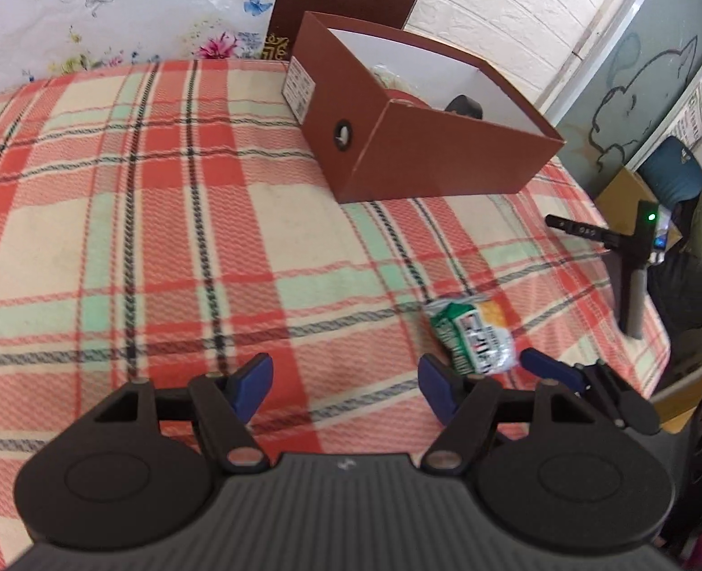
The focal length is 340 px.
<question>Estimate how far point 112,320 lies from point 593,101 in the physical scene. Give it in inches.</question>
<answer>approximately 44.3 inches</answer>
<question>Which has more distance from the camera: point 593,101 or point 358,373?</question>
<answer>point 593,101</answer>
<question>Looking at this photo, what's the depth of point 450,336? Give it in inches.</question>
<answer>approximately 7.9 inches</answer>
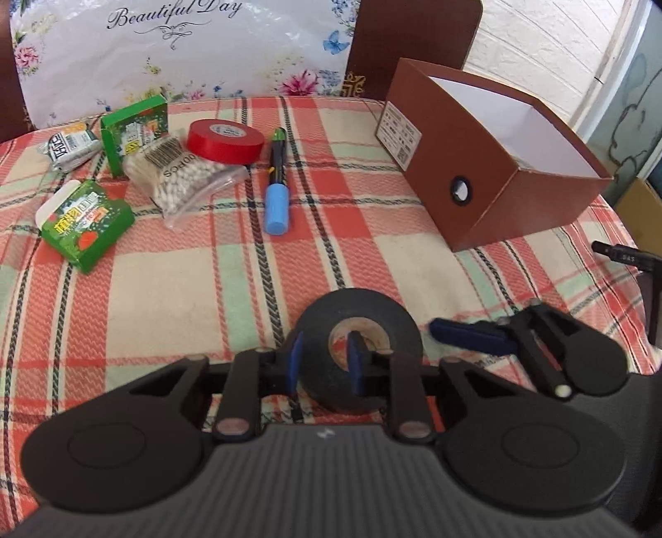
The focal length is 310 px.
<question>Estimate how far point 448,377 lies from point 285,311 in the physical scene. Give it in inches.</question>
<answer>approximately 4.8 inches</answer>
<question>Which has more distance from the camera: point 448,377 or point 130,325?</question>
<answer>point 130,325</answer>
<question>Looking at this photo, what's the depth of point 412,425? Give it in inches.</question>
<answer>approximately 2.4 inches</answer>
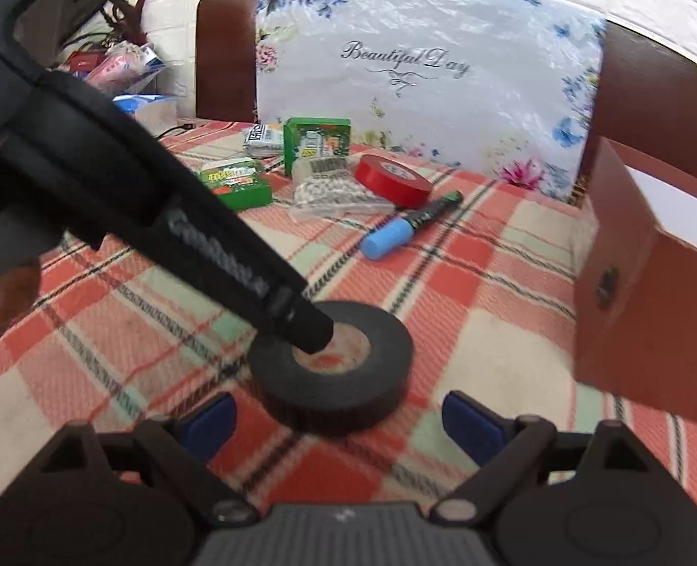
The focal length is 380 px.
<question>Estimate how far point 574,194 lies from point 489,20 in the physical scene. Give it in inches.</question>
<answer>approximately 8.9 inches</answer>
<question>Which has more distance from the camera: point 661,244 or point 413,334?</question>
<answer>point 413,334</answer>
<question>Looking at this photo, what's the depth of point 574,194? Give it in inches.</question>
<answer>approximately 15.1 inches</answer>
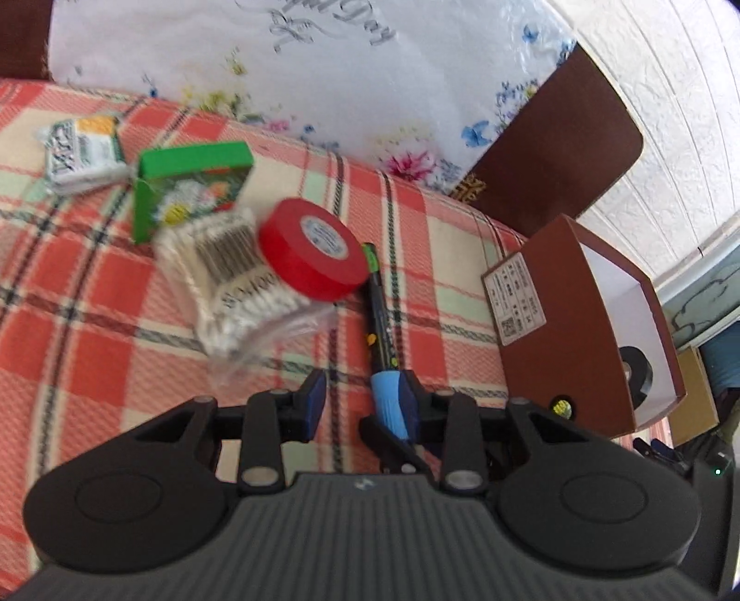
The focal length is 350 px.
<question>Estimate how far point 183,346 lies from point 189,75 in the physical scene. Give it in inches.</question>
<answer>approximately 9.4 inches</answer>
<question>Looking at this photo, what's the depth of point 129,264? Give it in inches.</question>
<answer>approximately 6.1 inches</answer>
